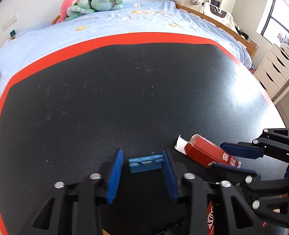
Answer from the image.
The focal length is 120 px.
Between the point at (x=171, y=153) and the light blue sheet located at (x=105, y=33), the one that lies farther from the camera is the light blue sheet located at (x=105, y=33).
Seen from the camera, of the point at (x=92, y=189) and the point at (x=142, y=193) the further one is the point at (x=142, y=193).
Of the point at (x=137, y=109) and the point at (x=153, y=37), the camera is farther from the point at (x=153, y=37).
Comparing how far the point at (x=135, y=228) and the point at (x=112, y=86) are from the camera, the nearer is the point at (x=135, y=228).
